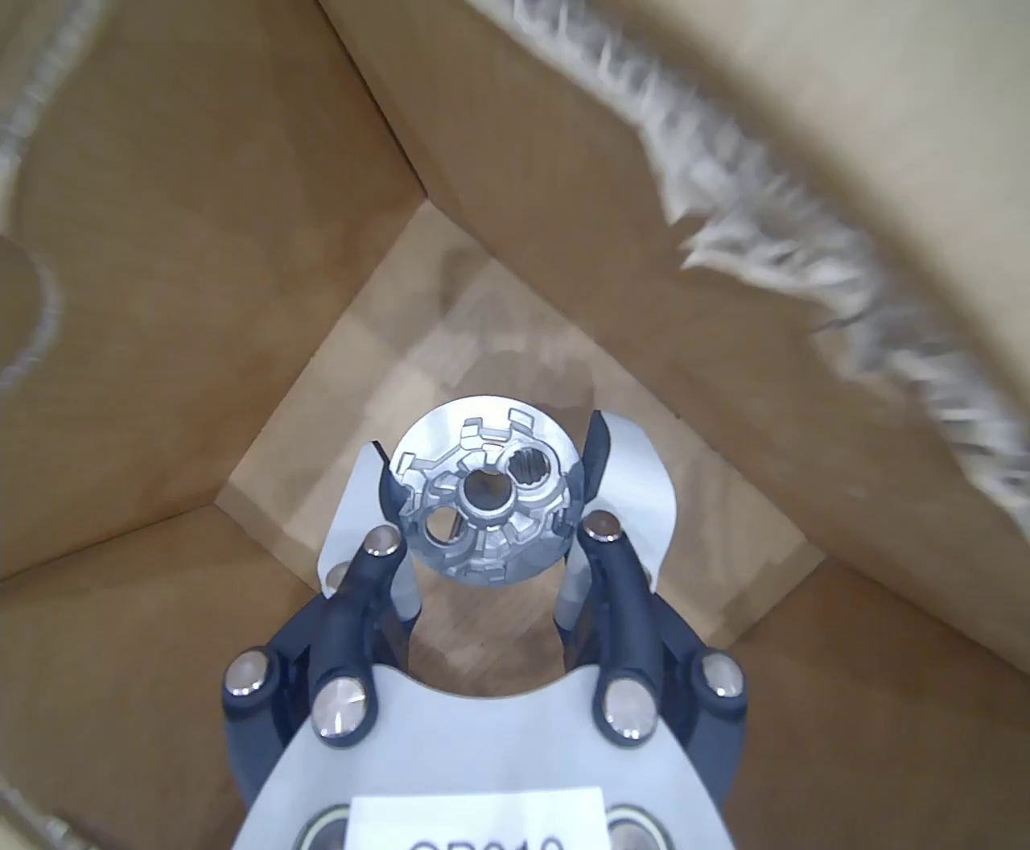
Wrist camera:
Q1. i wonder if the round metal disc is wider than 8.5 centimeters
(A) Yes (B) No
A1. (B) No

Q2. How far back from the lens is the round metal disc?
(A) 19.8 centimeters (B) 10.4 centimeters
A2. (B) 10.4 centimeters

